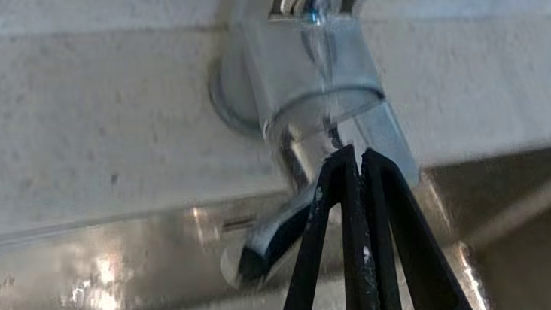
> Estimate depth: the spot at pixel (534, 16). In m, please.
I'd say 0.395 meters.
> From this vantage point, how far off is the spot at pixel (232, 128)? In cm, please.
About 27.5 centimeters from the camera.
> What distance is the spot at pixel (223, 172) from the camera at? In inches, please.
The spot at pixel (223, 172) sits about 10.2 inches away.
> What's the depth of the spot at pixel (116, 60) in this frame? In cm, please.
Somewhere near 28.5 centimeters.
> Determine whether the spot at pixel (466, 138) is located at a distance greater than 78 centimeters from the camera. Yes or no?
No.
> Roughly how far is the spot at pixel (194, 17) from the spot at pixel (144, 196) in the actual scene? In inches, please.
Roughly 4.4 inches.
